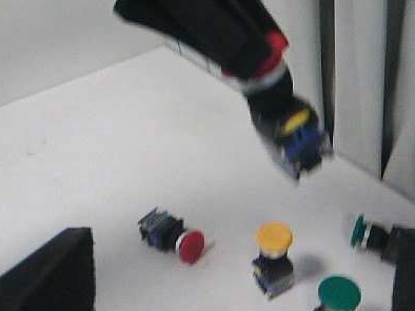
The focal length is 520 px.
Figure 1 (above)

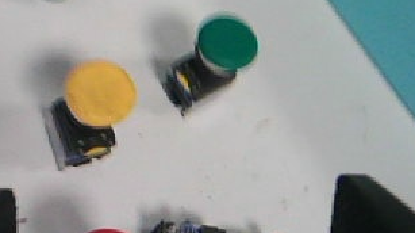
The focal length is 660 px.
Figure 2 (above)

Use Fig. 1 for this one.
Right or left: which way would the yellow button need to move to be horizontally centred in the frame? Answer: left
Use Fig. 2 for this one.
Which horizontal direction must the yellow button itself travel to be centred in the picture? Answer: right
